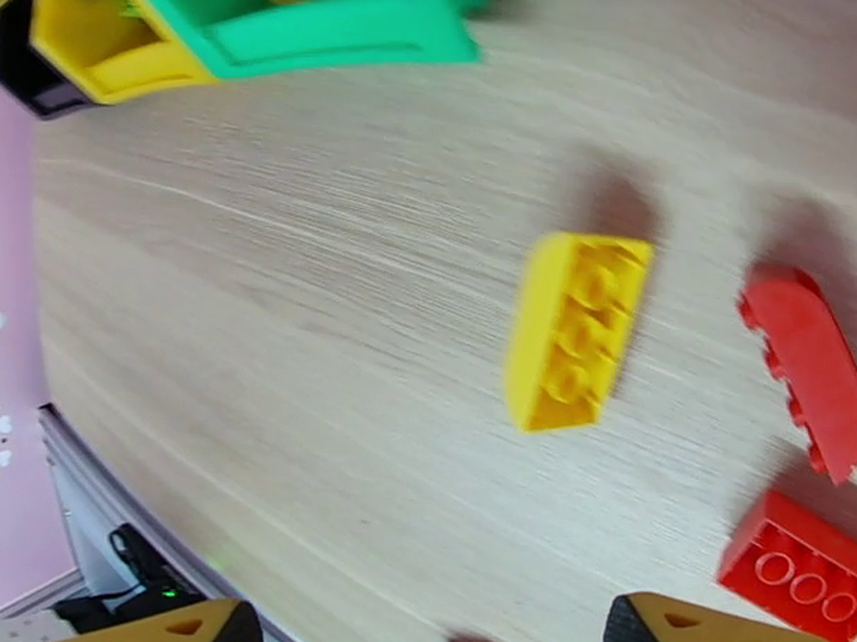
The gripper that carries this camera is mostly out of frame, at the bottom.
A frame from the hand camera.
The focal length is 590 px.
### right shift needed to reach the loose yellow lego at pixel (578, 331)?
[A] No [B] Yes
B

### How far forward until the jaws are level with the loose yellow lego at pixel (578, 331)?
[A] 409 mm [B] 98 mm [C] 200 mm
B

